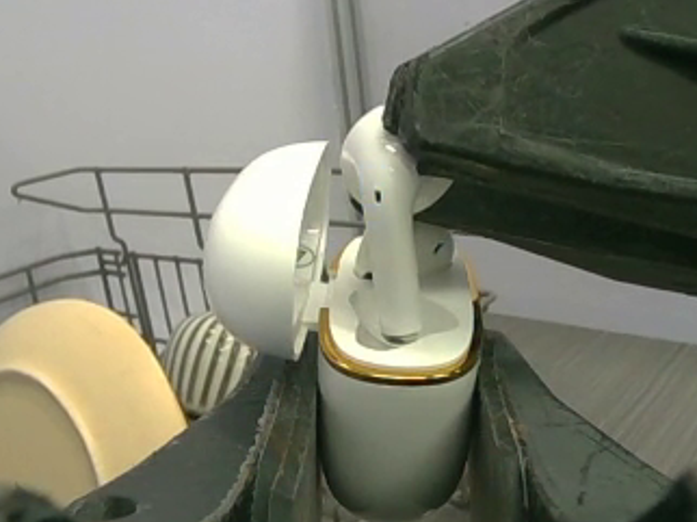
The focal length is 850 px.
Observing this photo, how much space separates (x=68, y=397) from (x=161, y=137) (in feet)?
1.675

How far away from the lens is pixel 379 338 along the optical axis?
114 millimetres

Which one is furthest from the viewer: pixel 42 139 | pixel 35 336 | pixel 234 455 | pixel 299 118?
pixel 299 118

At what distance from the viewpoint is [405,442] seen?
0.376 ft

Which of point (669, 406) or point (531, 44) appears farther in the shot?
point (669, 406)

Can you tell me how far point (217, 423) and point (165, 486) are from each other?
19 mm

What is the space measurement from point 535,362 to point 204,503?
2.521ft

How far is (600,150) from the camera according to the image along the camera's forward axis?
0.355 feet

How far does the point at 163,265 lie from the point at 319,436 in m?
0.772

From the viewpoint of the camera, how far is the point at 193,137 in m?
0.887

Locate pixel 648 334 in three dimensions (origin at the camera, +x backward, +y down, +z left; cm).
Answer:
(-85.2, 7.6, -30.8)

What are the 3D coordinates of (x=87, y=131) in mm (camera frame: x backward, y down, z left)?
(-799, -120, 238)

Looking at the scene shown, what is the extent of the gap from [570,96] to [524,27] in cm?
1.1

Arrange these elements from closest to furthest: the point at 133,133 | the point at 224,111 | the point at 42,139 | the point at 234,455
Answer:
the point at 234,455 < the point at 42,139 < the point at 133,133 < the point at 224,111

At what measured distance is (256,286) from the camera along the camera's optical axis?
0.373 ft

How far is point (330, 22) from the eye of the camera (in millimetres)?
1015

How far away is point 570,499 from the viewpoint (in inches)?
2.86

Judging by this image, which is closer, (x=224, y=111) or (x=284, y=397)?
(x=284, y=397)

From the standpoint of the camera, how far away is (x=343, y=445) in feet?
0.390

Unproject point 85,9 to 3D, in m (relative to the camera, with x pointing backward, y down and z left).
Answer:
(-0.783, -0.228, 0.237)

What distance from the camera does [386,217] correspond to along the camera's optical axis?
0.363ft

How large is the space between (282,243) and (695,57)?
0.062 m

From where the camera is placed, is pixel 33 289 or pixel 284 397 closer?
pixel 284 397
